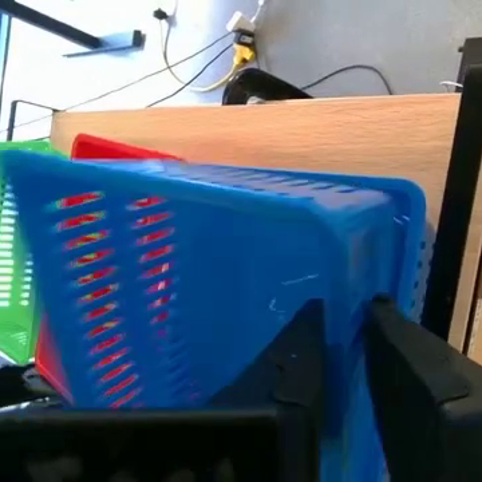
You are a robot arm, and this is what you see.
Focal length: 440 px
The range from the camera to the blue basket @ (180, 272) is 19.4 cm.
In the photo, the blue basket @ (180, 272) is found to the left of the gripper.
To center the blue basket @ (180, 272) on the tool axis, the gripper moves 6.7 cm to the left and 2.5 cm down.
